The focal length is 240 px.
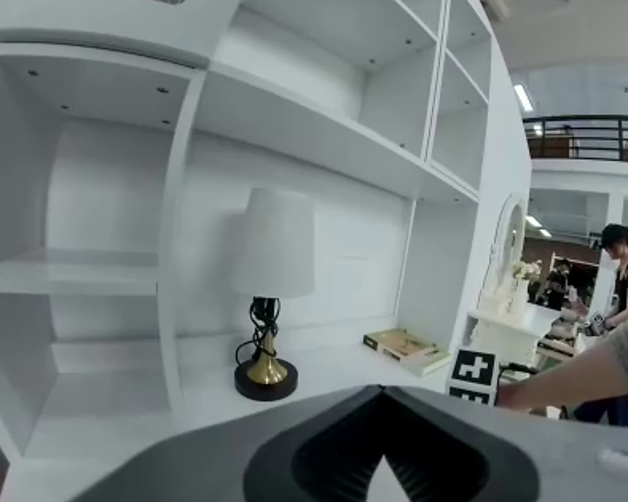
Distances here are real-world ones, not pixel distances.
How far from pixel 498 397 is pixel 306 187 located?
1.895 feet

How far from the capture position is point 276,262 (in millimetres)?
391

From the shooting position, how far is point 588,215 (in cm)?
259.5

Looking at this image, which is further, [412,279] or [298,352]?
[412,279]

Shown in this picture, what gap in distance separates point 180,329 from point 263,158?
0.409 m

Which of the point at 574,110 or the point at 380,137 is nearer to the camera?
the point at 380,137

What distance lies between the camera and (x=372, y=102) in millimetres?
582

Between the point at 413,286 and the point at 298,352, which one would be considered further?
the point at 413,286

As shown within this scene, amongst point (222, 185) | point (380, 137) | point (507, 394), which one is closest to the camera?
point (507, 394)

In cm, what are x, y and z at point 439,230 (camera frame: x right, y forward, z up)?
(39.4, 69.7, 7.2)

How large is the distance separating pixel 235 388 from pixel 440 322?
605 mm

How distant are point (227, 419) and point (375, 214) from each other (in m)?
0.640

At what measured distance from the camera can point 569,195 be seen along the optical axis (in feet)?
8.000

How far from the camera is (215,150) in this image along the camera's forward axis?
1.604 ft

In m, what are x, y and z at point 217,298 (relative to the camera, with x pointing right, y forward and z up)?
(-0.216, 0.535, -0.102)

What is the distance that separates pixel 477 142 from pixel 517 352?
3.740 feet

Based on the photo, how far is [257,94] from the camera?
29.7cm

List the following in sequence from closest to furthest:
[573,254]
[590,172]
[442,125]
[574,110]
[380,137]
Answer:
[380,137] < [442,125] < [590,172] < [574,110] < [573,254]

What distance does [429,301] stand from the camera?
70.9 cm

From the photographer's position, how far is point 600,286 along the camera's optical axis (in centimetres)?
175.6

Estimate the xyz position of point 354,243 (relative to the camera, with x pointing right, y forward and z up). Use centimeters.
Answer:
(11.7, 70.0, 2.4)

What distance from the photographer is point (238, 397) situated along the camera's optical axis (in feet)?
1.383

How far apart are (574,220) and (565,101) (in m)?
2.498
